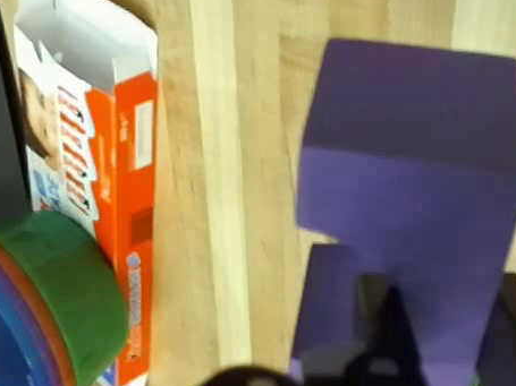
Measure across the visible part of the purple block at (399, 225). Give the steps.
Physical span ≈ 4.0 cm
Edge pixels: (296, 205), (510, 248)
Span in the image = √((510 - 296)² + (248 - 205)²) = 218 px
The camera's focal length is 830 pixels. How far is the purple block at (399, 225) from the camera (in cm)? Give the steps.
Distance from the camera = focal length × physical span / span in the image = 830 × 4.0 / 218 = 15.2 cm
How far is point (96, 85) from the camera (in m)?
0.39
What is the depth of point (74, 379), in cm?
44.9
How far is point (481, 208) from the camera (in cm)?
14.7
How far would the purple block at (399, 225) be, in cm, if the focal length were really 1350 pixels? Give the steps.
Distance from the camera = focal length × physical span / span in the image = 1350 × 4.0 / 218 = 24.8 cm
